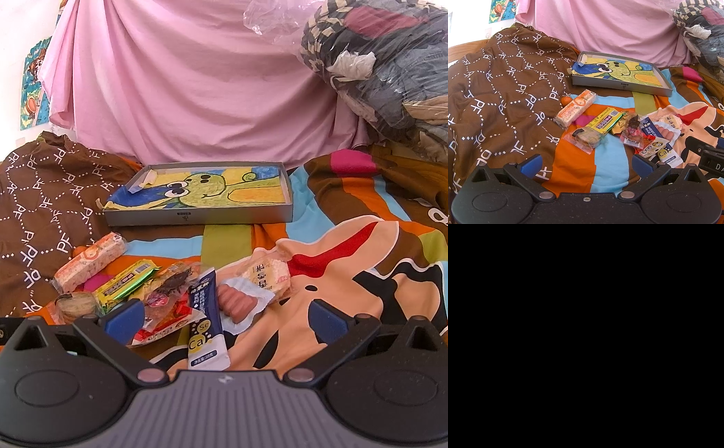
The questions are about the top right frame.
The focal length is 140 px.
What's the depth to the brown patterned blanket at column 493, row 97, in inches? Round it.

10 in

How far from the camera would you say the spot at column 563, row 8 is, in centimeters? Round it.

50 cm

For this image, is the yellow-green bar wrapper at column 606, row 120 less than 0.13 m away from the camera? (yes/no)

no

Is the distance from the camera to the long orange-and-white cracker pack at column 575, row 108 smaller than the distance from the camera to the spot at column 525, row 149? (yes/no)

no

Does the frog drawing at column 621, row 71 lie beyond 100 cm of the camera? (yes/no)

no

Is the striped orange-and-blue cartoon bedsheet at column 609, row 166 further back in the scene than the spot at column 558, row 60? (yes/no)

no

